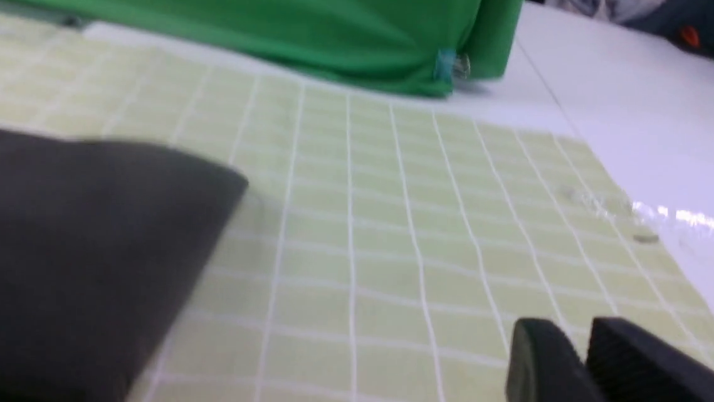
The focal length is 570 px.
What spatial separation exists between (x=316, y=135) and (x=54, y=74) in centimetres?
23.7

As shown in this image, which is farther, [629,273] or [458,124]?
[458,124]

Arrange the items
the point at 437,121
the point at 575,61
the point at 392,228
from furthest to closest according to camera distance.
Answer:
the point at 575,61
the point at 437,121
the point at 392,228

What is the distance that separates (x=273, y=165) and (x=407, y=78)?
0.27m

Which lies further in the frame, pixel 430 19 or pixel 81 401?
pixel 430 19

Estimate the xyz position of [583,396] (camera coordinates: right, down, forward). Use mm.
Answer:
(34, 30, 86)

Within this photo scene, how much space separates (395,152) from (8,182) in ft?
1.04

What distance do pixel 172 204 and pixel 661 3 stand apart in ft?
4.63

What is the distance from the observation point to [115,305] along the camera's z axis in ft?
0.86

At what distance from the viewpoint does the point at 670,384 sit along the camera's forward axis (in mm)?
86

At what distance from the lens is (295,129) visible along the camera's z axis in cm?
53.2

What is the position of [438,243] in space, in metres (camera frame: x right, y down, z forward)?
(0.061, 0.032, 0.422)

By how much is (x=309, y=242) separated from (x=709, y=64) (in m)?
1.21

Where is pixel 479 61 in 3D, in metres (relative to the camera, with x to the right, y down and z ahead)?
(0.148, -0.169, 0.691)

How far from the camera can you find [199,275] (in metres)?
0.33

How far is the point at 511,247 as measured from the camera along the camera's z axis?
0.44m

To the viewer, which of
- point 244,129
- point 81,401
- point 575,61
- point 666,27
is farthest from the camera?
point 666,27

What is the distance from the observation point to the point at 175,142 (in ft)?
1.52

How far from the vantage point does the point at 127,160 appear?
14.46 inches

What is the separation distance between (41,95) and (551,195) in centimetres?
45.3

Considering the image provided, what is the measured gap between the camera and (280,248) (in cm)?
37.7

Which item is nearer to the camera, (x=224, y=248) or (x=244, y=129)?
(x=224, y=248)

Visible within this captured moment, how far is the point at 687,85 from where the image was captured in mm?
1024
